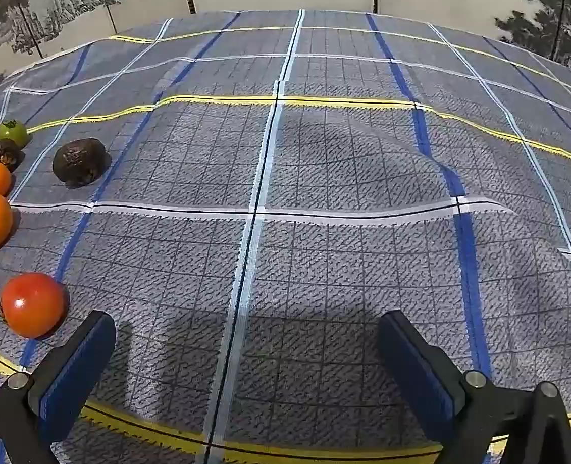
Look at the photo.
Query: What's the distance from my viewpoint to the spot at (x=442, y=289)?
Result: The depth is 125 mm.
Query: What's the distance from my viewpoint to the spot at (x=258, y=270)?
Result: The depth is 136 mm.
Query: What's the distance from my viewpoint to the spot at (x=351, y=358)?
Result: The depth is 111 mm.
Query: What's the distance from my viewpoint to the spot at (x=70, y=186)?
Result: The depth is 178 mm.
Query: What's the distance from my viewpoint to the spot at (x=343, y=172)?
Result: The depth is 169 mm.
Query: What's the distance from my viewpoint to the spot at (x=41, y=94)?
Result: The depth is 307 mm.
